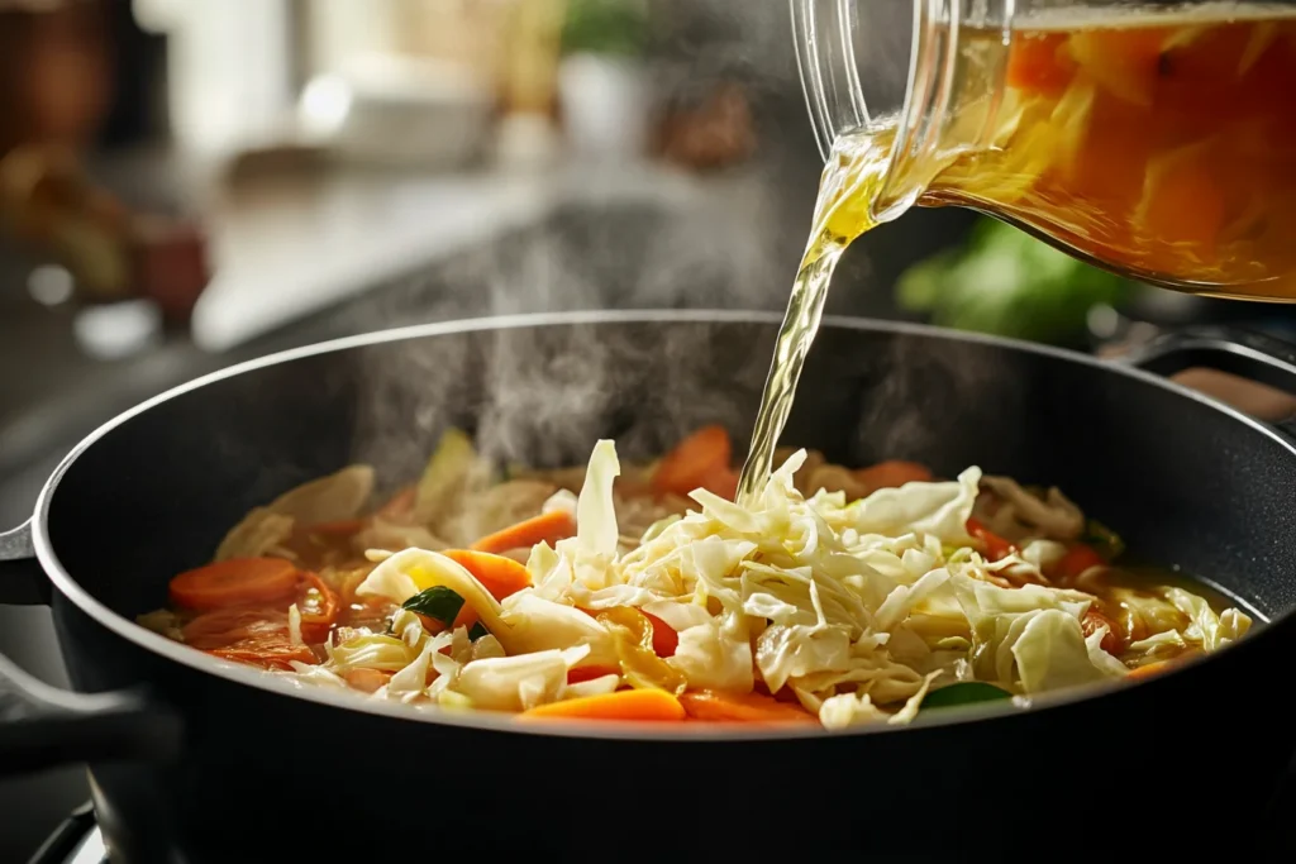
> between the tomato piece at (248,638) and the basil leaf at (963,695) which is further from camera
The tomato piece
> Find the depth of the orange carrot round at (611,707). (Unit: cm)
40.8 cm
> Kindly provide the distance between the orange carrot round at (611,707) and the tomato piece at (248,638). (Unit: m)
0.123 m
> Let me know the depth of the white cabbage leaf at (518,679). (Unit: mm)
421 mm
